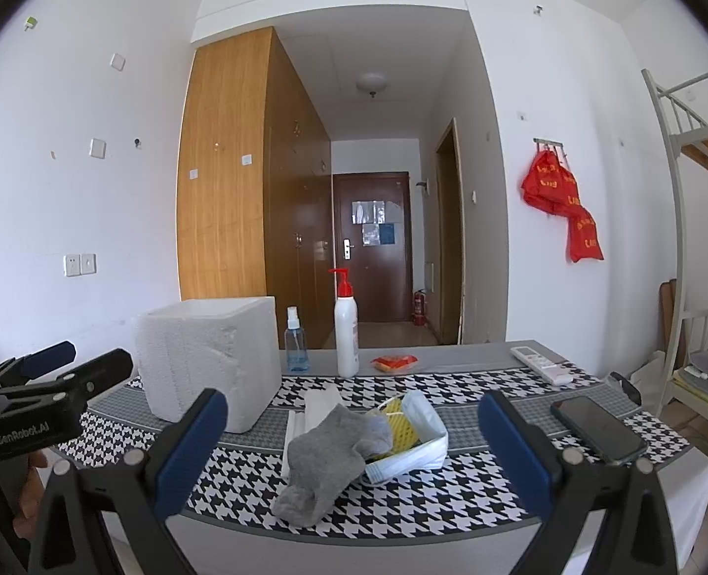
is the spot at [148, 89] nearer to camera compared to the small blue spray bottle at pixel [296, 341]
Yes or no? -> no
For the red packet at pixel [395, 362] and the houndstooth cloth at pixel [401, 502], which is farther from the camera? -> the red packet
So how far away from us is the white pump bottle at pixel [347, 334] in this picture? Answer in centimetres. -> approximately 53.6 centimetres
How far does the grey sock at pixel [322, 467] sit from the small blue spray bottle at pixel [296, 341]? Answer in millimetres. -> approximately 350 millimetres
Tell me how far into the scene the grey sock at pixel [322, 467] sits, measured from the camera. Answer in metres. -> approximately 0.241 metres
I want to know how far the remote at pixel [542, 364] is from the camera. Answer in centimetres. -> approximately 47.9 centimetres
